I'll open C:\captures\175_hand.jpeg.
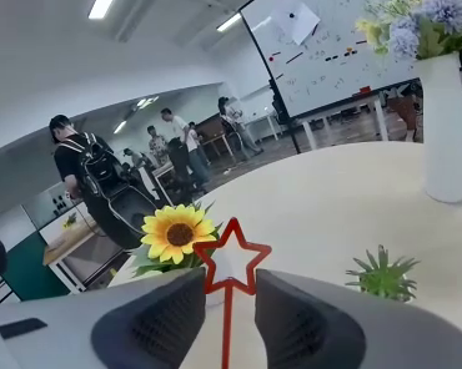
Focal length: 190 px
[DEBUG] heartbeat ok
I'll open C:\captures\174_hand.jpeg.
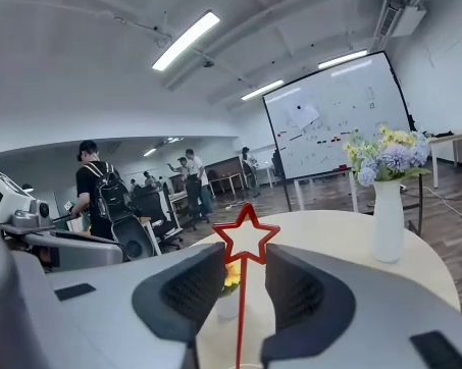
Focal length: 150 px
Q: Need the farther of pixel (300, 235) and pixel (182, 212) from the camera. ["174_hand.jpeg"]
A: The more distant is pixel (182, 212).
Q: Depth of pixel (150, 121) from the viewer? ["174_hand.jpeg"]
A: Pixel (150, 121) sits about 2.88 metres away.
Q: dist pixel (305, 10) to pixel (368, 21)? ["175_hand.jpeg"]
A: 0.98 metres
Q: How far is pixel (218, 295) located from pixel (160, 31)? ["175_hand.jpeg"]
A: That's roughly 4.47 metres.
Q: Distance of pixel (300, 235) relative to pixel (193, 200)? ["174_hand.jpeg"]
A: The distance is about 2.78 metres.
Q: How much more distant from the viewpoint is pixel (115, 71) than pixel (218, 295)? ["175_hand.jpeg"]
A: by 2.31 metres
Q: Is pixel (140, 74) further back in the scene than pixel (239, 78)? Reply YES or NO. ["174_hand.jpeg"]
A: NO
